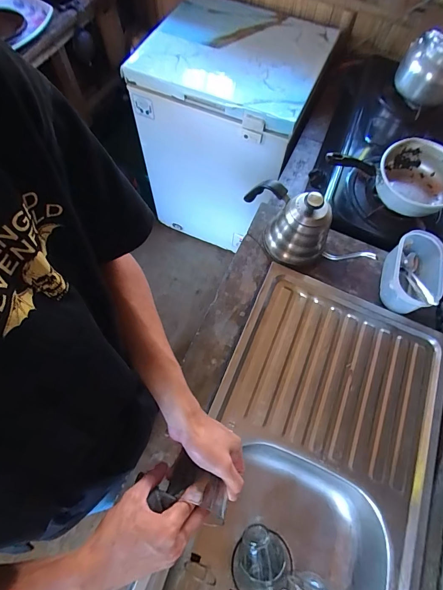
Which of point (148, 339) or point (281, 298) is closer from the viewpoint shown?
point (148, 339)

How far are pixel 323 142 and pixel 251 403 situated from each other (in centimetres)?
82.3

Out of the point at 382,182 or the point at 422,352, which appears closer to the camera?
the point at 422,352

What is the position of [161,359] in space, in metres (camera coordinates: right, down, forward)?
(-0.077, 0.081, 0.420)

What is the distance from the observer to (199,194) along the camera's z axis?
147.9 cm

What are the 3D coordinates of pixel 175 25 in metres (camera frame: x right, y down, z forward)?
(-0.174, -1.016, 1.183)

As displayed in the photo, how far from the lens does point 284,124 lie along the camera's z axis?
3.144ft

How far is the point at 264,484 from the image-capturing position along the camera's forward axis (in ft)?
2.167

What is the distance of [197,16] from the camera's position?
1.234m

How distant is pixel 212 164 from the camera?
50.10 inches

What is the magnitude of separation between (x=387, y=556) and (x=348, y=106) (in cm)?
123.9

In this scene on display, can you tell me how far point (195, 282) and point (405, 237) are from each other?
1.119 meters

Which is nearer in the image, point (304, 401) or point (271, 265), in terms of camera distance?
point (304, 401)

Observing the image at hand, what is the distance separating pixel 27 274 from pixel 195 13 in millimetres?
1490

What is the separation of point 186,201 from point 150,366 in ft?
4.131

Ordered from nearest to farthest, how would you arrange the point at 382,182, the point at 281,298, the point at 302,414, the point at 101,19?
1. the point at 302,414
2. the point at 281,298
3. the point at 382,182
4. the point at 101,19

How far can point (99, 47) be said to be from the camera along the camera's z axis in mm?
1236

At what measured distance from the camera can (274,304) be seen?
68.5 centimetres

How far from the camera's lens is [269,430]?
59.6 centimetres

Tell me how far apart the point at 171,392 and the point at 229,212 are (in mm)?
1169

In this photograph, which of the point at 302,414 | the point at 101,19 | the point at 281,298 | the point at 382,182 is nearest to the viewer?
the point at 302,414

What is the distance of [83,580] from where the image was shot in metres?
0.334

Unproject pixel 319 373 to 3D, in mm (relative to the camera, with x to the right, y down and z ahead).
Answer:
(193, 154, 652)
